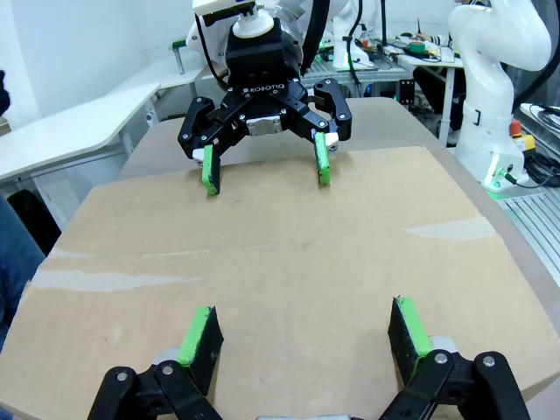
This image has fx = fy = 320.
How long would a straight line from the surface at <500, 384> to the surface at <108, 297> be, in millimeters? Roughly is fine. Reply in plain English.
Going straight from the surface at <500, 384> to the surface at <108, 297> covers 204 mm.

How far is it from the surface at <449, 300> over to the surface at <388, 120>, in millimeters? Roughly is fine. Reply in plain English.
Measured point to point, the surface at <449, 300> and the surface at <388, 120> are 527 mm apart.

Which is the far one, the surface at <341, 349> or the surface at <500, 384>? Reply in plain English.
Between the surface at <341, 349> and the surface at <500, 384>, the more distant from the lens is the surface at <341, 349>.

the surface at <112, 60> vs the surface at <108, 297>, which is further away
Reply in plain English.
When the surface at <112, 60> and the surface at <108, 297> are compared by camera distance, the farther is the surface at <112, 60>.

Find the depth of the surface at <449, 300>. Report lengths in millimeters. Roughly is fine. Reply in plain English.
From the lens, the surface at <449, 300> is about 141 mm away.

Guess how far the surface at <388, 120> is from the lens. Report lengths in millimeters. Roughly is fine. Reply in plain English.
In this image, the depth of the surface at <388, 120> is roughly 594 mm.

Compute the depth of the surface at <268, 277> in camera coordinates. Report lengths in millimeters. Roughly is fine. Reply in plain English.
Along the camera's viewing axis, the surface at <268, 277> is 168 mm out.

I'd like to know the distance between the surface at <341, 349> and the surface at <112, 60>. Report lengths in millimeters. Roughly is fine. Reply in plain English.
The surface at <112, 60> lies at a distance from the surface at <341, 349> of about 2584 mm.

